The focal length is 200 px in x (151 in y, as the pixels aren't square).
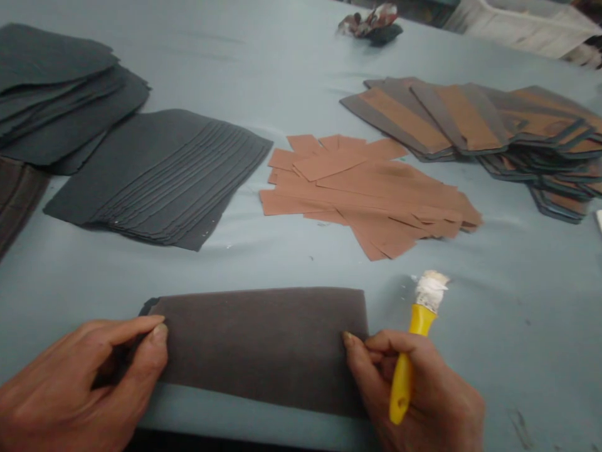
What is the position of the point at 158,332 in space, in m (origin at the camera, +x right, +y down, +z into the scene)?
(-0.116, 0.116, 0.146)

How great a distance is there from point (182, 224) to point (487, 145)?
1.642ft

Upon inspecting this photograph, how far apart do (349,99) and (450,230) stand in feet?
1.166

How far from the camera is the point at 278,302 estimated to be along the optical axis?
20.1 cm

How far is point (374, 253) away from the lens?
260 millimetres

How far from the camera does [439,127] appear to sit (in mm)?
395

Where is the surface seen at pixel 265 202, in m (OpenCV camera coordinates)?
(-0.047, -0.041, 0.251)

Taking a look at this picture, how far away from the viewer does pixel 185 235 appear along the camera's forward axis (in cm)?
19.9

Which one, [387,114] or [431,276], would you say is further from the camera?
[387,114]

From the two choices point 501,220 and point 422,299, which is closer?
point 422,299

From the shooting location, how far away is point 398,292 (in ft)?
0.804

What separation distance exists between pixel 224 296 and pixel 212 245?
71 millimetres

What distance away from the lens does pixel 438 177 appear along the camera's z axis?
37.3 cm

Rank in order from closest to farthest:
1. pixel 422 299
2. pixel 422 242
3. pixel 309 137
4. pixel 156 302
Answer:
pixel 156 302
pixel 422 299
pixel 422 242
pixel 309 137

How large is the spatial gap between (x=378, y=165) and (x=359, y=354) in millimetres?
304

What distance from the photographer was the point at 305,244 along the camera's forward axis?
241 mm

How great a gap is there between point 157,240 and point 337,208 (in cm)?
21.6

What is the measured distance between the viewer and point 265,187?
0.262 m

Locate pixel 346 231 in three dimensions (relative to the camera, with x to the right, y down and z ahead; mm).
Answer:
(56, 9, 264)

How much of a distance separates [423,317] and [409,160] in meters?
0.316

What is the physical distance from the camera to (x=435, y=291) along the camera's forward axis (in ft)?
0.710

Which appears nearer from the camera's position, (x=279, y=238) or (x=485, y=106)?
(x=279, y=238)

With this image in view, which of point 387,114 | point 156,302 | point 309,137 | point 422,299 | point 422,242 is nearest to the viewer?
point 156,302
